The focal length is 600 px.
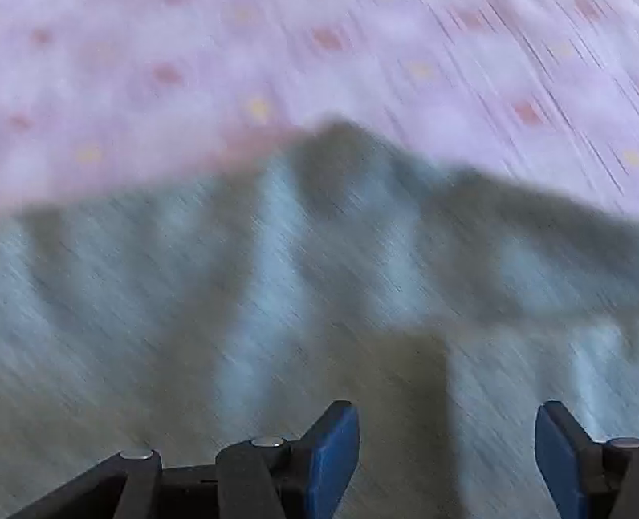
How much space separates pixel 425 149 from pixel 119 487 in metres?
0.203

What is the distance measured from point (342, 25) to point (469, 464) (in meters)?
0.237

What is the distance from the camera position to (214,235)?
20.8 cm

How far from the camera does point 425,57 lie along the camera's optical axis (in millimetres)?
293

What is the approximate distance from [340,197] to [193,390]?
8.6cm

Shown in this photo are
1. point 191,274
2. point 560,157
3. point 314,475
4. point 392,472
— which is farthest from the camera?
point 560,157

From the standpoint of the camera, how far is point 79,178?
0.848ft

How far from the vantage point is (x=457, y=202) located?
0.217 m

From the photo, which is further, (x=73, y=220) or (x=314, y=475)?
(x=73, y=220)

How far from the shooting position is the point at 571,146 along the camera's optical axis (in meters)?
0.257

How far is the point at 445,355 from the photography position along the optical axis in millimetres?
189

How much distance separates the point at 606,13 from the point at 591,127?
0.119m

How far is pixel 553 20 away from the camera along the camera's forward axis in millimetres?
314

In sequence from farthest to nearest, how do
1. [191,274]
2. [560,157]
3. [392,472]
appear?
[560,157] > [191,274] > [392,472]

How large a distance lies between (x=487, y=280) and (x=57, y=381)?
0.151 m

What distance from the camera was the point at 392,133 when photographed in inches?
10.33

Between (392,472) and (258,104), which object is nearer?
(392,472)

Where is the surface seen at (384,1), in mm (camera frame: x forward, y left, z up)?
(322, -32, 149)

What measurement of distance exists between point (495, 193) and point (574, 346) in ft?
0.214

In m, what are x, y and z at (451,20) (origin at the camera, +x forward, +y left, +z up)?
(0.312, -0.069, 0.135)

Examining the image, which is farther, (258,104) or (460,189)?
(258,104)

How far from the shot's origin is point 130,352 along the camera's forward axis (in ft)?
0.613

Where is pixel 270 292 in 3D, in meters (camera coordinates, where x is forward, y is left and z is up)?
(0.200, 0.016, -0.011)
